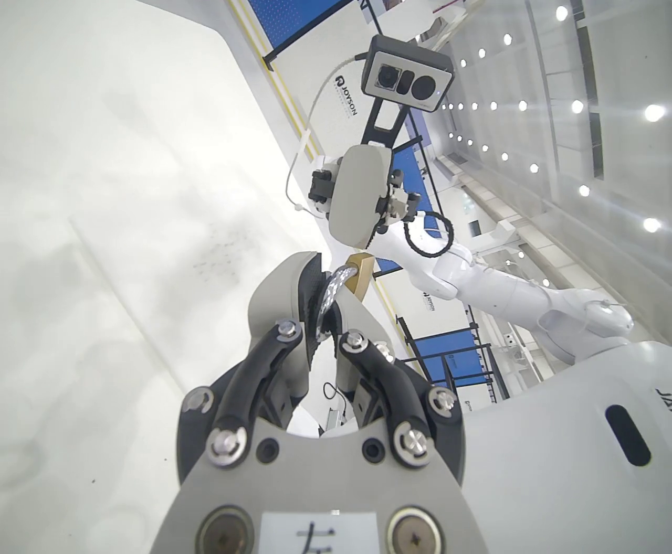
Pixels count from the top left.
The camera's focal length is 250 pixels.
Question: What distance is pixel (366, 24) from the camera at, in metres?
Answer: 2.28 metres.

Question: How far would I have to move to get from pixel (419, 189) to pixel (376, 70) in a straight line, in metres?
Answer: 3.40 metres.

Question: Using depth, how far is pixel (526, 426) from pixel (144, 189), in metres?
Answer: 0.57 metres.

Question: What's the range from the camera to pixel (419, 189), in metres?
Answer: 3.23 metres.

